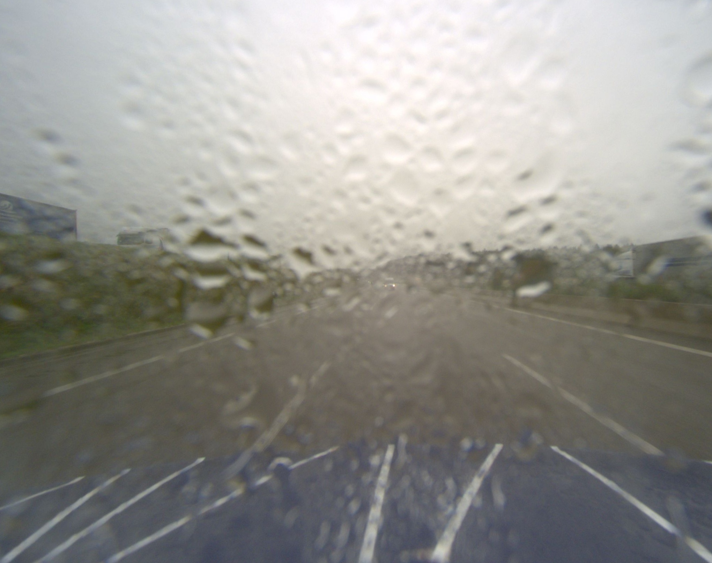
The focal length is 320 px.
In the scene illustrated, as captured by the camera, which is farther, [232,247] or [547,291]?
[232,247]

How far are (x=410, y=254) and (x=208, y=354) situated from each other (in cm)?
671

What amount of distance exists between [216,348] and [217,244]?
37.3 metres

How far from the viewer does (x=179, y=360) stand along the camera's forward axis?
25.8 feet

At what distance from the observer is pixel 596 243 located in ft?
8.39

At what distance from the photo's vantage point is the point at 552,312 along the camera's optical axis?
1304 centimetres

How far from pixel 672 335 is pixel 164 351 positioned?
13081 mm

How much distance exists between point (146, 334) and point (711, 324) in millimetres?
16408

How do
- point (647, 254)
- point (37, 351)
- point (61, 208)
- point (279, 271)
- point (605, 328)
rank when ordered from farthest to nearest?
point (279, 271), point (61, 208), point (647, 254), point (37, 351), point (605, 328)

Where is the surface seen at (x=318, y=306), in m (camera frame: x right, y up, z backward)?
(-2.45, -1.82, -23.09)

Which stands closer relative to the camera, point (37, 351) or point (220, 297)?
point (37, 351)

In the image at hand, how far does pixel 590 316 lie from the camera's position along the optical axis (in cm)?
1051

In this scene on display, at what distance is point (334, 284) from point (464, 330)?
200 feet

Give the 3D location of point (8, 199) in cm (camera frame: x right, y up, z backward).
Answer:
(-1965, 467, -2080)

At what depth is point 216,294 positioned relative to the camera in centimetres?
2261

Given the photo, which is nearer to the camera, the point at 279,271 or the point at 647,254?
the point at 647,254

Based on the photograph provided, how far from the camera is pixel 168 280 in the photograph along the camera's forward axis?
20.7 meters

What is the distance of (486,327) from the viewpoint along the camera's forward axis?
10.4 m

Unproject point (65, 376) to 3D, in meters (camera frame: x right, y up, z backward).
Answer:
(-5.65, -1.87, -6.98)

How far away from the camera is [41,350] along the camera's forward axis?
922 cm

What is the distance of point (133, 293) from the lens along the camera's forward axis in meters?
17.3

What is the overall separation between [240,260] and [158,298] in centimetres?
2311

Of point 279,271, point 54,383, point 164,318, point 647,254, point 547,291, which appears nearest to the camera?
point 54,383
